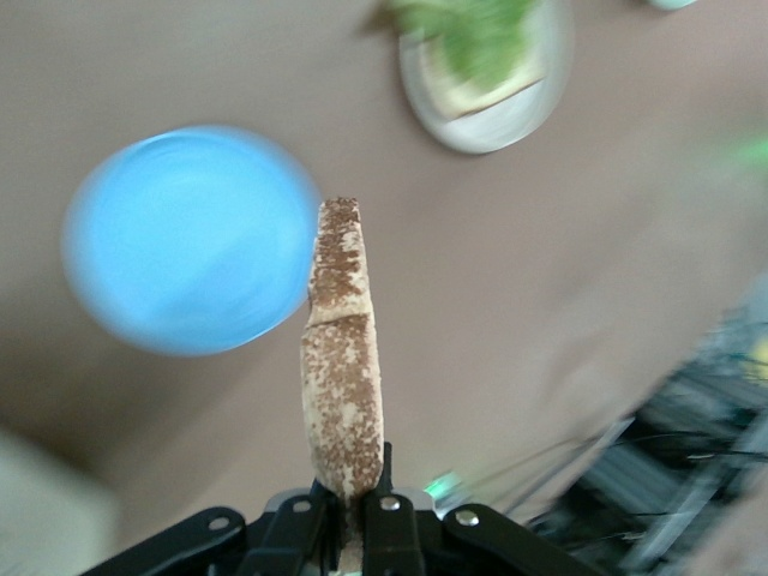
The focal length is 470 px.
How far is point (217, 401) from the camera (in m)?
0.48
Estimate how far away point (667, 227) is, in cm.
74.6
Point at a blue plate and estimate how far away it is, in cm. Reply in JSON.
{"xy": [190, 231], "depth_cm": 41.4}
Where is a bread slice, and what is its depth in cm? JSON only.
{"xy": [340, 353], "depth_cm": 12.1}
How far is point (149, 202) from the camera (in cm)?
39.2
